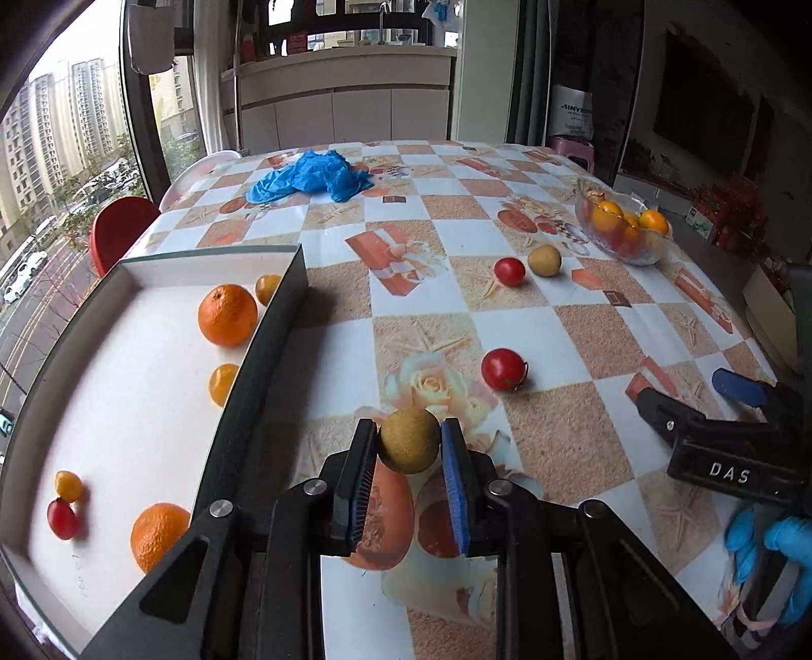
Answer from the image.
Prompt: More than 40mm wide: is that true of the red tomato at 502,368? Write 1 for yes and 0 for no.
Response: 0

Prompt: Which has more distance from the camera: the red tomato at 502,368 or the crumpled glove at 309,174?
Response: The crumpled glove is deeper.

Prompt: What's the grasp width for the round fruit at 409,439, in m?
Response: About 0.022m across.

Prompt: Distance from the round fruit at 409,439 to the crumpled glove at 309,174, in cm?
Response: Straight line: 34.2cm.

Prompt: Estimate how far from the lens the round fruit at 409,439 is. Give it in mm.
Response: Depth: 105mm.

